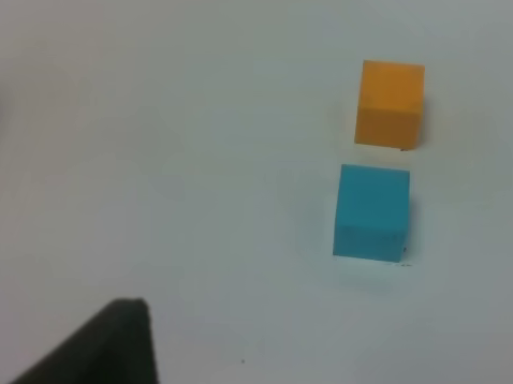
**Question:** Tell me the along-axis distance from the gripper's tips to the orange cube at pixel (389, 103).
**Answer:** 294 millimetres

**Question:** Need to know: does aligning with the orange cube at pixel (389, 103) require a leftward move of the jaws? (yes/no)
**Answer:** no

